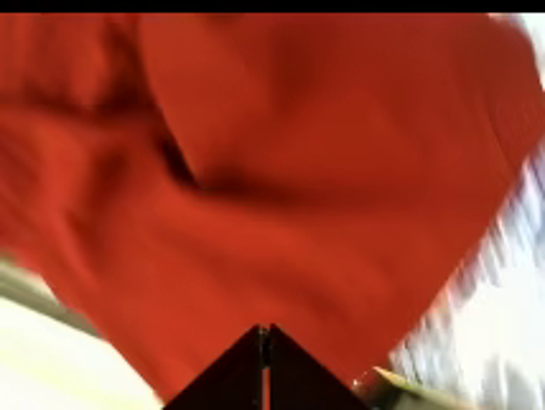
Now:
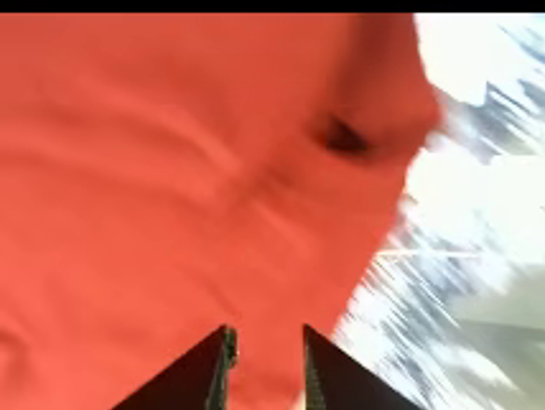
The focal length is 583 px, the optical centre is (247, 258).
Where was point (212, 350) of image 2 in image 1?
on the gripper
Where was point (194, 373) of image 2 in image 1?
on the gripper
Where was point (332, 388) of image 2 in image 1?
on the gripper
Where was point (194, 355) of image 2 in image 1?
on the gripper
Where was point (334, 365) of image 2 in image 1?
on the gripper
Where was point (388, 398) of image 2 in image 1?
on the gripper
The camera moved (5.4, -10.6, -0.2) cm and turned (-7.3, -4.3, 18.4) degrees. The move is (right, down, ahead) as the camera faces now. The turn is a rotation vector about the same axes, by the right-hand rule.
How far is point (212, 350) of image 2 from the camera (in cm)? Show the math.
Same point in image 1: it moves with the camera, so can't triangulate
Estimated depth ≈ 14.5 cm
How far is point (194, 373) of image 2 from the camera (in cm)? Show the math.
Same point in image 1: it moves with the camera, so can't triangulate
Estimated depth ≈ 13.1 cm
